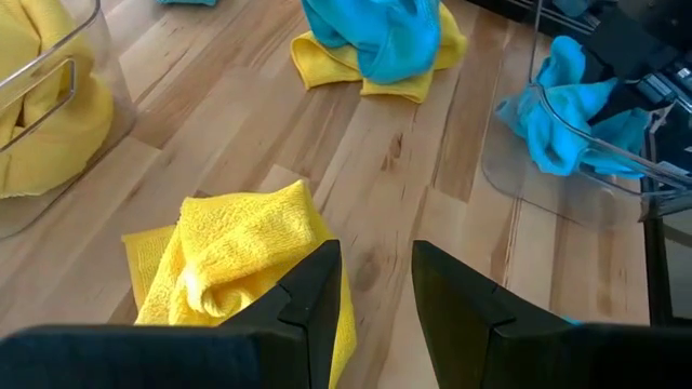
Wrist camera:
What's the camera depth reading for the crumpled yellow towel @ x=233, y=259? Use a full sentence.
The range from the camera to the crumpled yellow towel @ x=233, y=259 is 21.0cm.
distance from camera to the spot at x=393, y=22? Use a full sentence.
The estimated depth of the spot at x=393, y=22 from the camera is 33.1cm.
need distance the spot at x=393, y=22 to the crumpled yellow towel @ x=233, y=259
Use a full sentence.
The 3D distance between the spot at x=393, y=22 and the crumpled yellow towel @ x=233, y=259 comes to 26.2cm.
